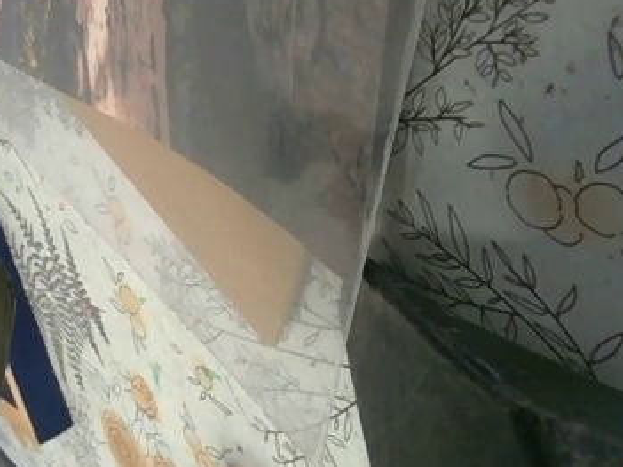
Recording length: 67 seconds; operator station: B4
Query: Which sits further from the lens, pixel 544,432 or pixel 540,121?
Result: pixel 540,121
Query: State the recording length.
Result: The recording length is 67 seconds.
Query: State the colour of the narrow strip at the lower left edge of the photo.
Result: The strip is dark navy blue, with a tan edge.
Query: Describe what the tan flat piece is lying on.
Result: The tan flat piece is lying on a pale surface printed with plants and fruit.
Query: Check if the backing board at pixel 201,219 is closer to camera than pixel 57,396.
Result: Yep.
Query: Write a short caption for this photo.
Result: Clear plastic sheet over a botanical print
